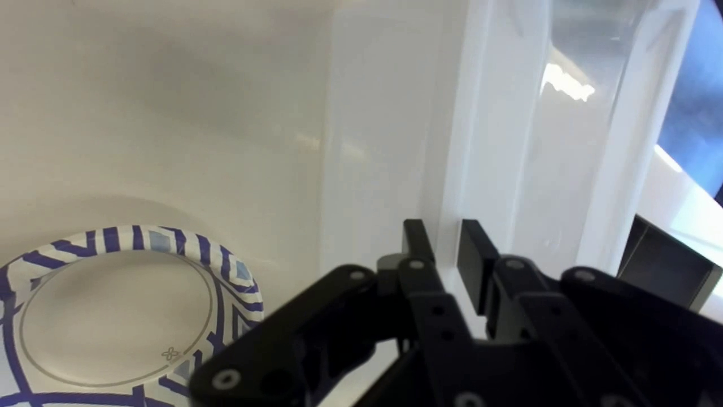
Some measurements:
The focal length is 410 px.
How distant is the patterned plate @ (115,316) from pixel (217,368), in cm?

About 21.1 cm.

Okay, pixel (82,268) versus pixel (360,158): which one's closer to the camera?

Pixel (82,268).

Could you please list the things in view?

I can see a plate with a patterned rim, a clear plastic container, a pale surface and a black gripper.

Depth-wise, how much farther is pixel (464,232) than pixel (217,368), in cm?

About 7.6 cm.

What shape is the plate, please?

It is round.

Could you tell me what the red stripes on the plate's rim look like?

The stripes are actually blue, not red.

